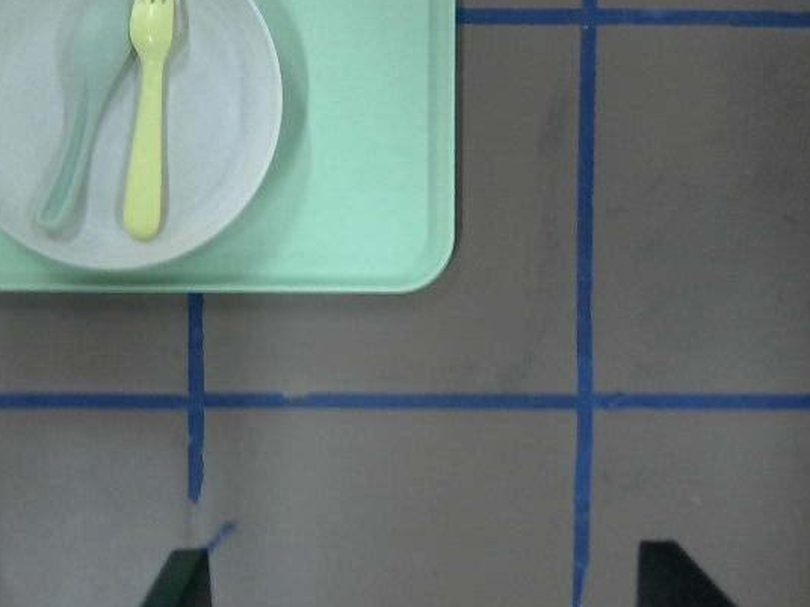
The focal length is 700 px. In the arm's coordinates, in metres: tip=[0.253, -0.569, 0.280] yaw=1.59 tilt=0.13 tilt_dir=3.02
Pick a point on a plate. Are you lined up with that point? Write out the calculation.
Plate: pixel (6, 109)
Where the gripper would land: (383, 413)
Error right in the picture ≈ -0.223 m
Error up in the picture ≈ 0.191 m
Picture right, in the arm's axes = (cos(yaw), sin(yaw)) = (cos(1.59), sin(1.59)) = (-0.019, 1.000)
Picture up, in the arm's axes = (-sin(yaw), cos(yaw)) = (-1.000, -0.019)
Move = error right * picture right + error up * picture up = -0.223 * (-0.019, 1.000) + 0.191 * (-1.000, -0.019) = (-0.187, -0.227) m
New position = tip + move = (0.253, -0.569) + (-0.187, -0.227) = (0.066, -0.796) m
Length of the move = sqrt((-0.187)^2 + (-0.227)^2) = 0.294 m
Lined up (within 0.02 m)? 0.294 >= 0.02, so no
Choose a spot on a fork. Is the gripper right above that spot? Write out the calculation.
Fork: pixel (154, 8)
Where the gripper would land: (383, 413)
Error right in the picture ≈ -0.129 m
Error up in the picture ≈ 0.246 m
Picture right, in the arm's axes = (cos(yaw), sin(yaw)) = (cos(1.59), sin(1.59)) = (-0.019, 1.000)
Picture up, in the arm's axes = (-sin(yaw), cos(yaw)) = (-1.000, -0.019)
Move = error right * picture right + error up * picture up = -0.129 * (-0.019, 1.000) + 0.246 * (-1.000, -0.019) = (-0.244, -0.134) m
New position = tip + move = (0.253, -0.569) + (-0.244, -0.134) = (0.009, -0.703) m
Length of the move = sqrt((-0.244)^2 + (-0.134)^2) = 0.278 m
Lined up (within 0.02 m)? 0.278 >= 0.02, so no
